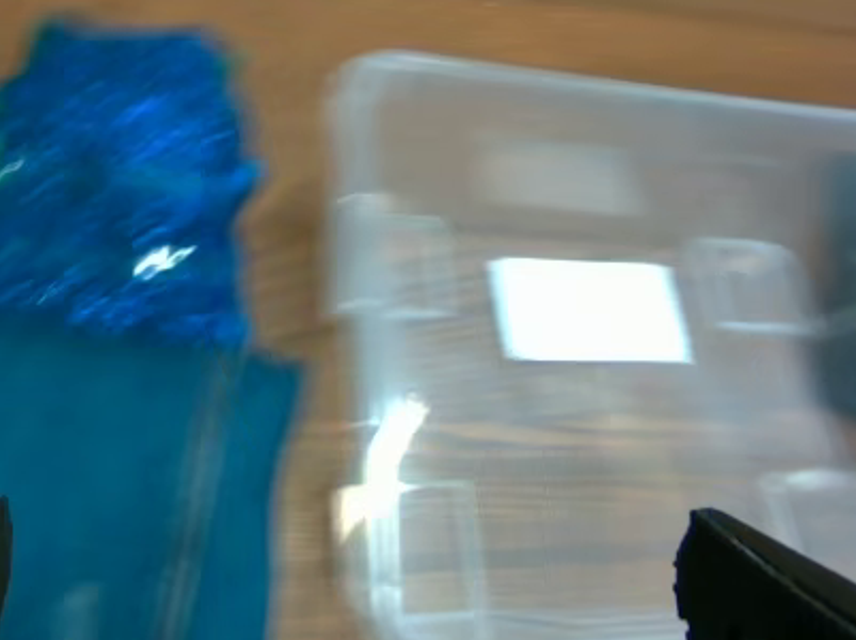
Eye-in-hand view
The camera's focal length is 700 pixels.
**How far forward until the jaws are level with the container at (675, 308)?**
35.3 cm

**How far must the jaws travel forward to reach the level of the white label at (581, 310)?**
33.6 cm

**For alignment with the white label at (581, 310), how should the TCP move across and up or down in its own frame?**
Right 15.7 cm, then down 14.1 cm

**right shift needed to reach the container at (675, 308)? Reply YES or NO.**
YES

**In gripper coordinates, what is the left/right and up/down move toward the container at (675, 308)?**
Right 22.9 cm, then down 14.8 cm

